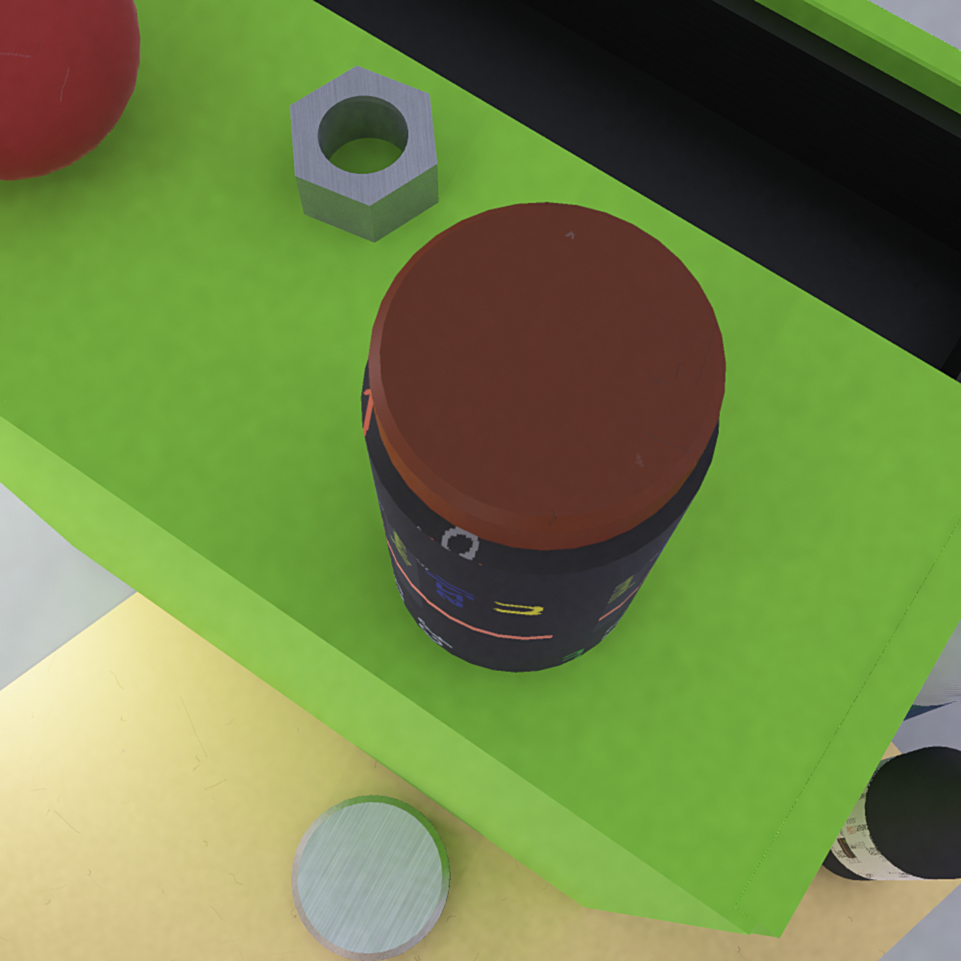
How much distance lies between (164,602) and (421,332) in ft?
1.57

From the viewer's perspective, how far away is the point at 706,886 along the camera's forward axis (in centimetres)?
30.1

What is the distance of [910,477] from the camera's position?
334mm

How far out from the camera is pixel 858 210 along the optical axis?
0.45m

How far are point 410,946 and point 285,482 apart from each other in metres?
0.41

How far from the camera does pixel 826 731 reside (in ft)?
1.03

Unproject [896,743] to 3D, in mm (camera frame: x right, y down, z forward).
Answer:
(243, 153, 729)

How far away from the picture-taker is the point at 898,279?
44.0 centimetres

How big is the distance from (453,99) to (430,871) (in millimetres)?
440

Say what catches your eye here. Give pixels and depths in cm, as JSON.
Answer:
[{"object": "jar", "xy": [537, 426], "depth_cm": 20.0}, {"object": "can", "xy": [370, 877], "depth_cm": 66.6}]

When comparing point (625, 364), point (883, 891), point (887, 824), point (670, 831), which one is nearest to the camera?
point (625, 364)

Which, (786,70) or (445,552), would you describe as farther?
(786,70)

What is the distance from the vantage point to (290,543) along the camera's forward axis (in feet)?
1.07

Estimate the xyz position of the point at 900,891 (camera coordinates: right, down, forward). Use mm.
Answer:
(236, 231, 702)

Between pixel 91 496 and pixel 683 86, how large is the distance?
0.840ft

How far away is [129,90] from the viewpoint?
0.34 m

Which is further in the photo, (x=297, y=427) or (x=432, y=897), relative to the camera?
(x=432, y=897)

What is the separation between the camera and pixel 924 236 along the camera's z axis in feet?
1.46
